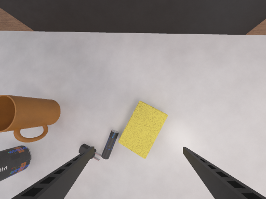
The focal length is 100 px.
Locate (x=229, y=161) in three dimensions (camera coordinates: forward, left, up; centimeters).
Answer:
(22.7, -21.6, -13.9)

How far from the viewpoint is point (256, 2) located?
0.338m

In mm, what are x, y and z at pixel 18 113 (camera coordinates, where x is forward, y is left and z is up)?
(211, 238, -29)

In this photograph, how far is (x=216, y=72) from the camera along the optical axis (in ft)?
0.819

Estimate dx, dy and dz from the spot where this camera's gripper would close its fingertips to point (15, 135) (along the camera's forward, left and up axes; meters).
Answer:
(0.092, 0.259, -0.016)

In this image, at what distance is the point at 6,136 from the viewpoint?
1.094ft

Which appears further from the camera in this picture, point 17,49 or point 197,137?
point 17,49

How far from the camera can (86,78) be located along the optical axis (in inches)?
12.08

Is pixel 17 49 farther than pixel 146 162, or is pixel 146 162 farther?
pixel 17 49

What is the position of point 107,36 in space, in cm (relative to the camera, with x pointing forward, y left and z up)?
(31.0, 7.9, 19.4)

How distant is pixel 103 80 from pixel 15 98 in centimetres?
19.0

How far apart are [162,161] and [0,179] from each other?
1.311ft

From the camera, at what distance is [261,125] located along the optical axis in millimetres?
224

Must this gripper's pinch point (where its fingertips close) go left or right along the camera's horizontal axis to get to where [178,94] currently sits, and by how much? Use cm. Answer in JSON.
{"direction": "right", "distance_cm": 11.1}

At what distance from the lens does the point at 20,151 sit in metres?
0.291

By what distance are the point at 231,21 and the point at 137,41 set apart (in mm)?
437

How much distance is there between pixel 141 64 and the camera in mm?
283

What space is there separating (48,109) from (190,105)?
1.224 feet

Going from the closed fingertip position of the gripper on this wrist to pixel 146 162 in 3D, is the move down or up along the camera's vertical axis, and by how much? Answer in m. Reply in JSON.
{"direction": "down", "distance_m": 0.097}

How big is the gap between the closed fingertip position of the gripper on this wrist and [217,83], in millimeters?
254

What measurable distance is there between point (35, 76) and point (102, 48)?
0.816 ft

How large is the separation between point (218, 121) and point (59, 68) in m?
0.473

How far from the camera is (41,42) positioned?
350mm

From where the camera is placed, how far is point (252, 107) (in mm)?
230
